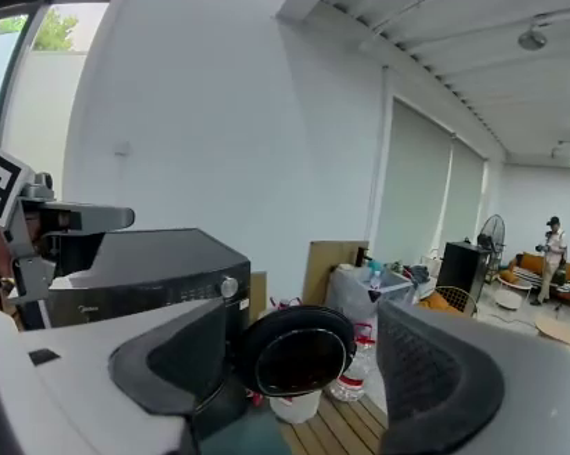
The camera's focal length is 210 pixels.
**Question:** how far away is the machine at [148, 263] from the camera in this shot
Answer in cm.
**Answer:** around 58.3 centimetres

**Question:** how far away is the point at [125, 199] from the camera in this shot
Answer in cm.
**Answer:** around 109.6 centimetres

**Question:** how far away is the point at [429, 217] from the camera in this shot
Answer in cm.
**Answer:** around 267.8 centimetres

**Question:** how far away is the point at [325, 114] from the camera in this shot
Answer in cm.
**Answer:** around 144.9 centimetres

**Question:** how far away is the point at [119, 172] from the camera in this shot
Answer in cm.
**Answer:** around 104.3 centimetres

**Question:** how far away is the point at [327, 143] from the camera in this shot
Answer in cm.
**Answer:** around 151.3 centimetres

